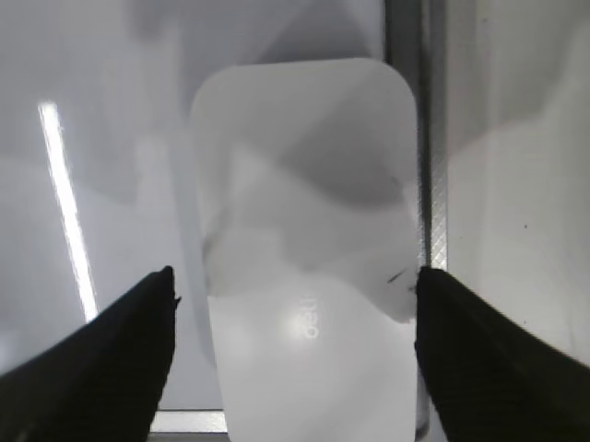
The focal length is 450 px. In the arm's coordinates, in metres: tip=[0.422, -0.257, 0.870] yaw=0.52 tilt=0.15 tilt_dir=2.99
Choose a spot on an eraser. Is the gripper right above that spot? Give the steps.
Eraser: at (310, 249)
Where the gripper would land: (297, 275)
Offset right in the image: about 0.004 m
Offset up in the image: about 0.008 m
Image right, in the arm's axes = (cos(yaw), sin(yaw)) = (cos(0.52), sin(0.52)) = (0.868, 0.497)
Image up, in the arm's axes = (-sin(yaw), cos(yaw)) = (-0.497, 0.868)
Move = offset right * image right + offset up * image up = 0.004 * (0.868, 0.497) + 0.008 * (-0.497, 0.868) = (-0.001, 0.009) m
New position = tip + move = (0.422, -0.257) + (-0.001, 0.009) = (0.421, -0.248) m
Distance to move = sqrt((-0.001)^2 + 0.009^2) = 0.009 m
Lined up (within 0.02 m)? 0.009 < 0.02, so yes
